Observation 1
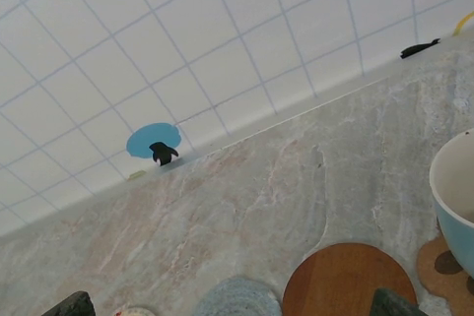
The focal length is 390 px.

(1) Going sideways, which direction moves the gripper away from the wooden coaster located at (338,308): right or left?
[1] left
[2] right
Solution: [1]
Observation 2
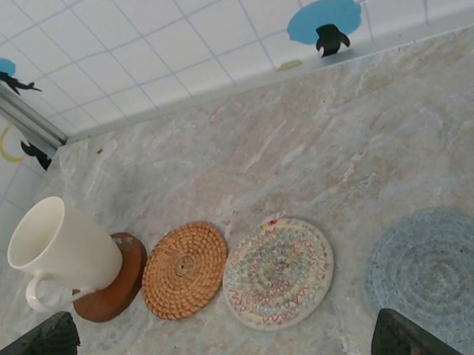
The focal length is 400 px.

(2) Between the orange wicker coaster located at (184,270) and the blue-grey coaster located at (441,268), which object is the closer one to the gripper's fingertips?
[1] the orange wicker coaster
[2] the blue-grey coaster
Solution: [2]
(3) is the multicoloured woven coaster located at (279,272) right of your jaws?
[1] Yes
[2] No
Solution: [1]
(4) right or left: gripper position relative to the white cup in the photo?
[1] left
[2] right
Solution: [2]
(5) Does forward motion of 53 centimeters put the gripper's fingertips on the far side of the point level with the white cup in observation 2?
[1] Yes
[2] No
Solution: [1]
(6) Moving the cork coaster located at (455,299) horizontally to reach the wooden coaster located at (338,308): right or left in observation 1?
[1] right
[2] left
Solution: [2]
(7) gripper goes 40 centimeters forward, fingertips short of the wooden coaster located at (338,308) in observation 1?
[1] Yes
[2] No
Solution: [2]
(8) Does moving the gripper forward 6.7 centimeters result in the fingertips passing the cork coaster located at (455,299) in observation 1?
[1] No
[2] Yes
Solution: [1]
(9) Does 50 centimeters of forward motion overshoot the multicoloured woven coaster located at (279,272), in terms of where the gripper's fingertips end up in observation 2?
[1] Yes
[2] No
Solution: [1]
